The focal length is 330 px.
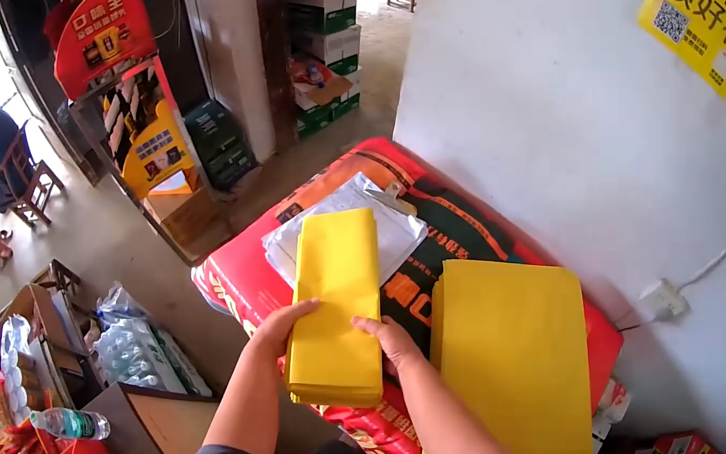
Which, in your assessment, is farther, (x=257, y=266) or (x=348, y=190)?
(x=348, y=190)

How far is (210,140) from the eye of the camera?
1.64 m

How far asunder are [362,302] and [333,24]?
1.61m

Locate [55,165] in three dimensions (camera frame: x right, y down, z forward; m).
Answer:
(-2.087, -0.384, 1.476)

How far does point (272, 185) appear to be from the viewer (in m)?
1.70

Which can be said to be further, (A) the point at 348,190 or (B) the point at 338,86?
(B) the point at 338,86

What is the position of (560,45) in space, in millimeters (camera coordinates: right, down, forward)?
(340, -306, 427)

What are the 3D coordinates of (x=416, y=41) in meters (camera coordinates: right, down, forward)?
(0.115, -0.390, 0.614)

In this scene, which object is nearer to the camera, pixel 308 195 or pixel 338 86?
pixel 308 195

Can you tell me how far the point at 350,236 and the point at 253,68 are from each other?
115.0 centimetres

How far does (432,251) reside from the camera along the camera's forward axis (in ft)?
2.35

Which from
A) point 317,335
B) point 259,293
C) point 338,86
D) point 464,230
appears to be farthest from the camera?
point 338,86

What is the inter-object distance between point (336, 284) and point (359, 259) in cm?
5.9

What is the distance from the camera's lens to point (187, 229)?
5.025 ft

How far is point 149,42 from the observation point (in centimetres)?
71.1

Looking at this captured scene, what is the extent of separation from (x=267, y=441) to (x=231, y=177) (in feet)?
5.12

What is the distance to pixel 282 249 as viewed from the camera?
0.69 m

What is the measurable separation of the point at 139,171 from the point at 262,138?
2.588 ft

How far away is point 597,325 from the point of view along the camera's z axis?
672mm

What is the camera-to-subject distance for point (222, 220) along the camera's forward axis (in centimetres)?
144.9

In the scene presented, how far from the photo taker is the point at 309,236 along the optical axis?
0.61 meters

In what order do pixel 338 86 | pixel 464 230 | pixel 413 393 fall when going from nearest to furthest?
1. pixel 413 393
2. pixel 464 230
3. pixel 338 86

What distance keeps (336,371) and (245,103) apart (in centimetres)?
139.3
